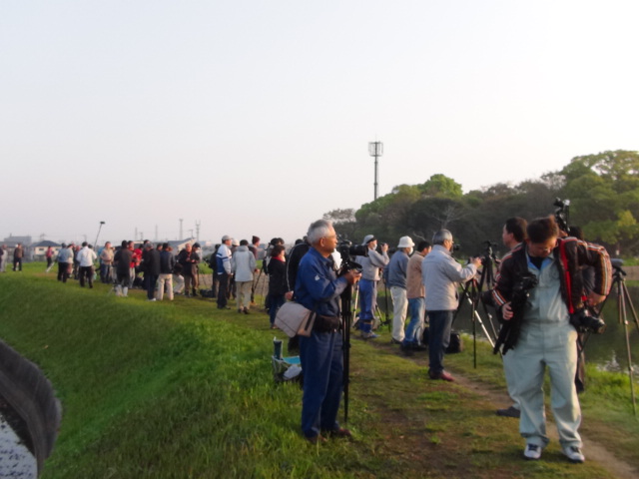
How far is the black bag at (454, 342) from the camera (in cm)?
994.5
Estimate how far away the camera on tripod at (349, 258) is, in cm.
520.3
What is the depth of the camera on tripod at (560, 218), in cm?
602.7
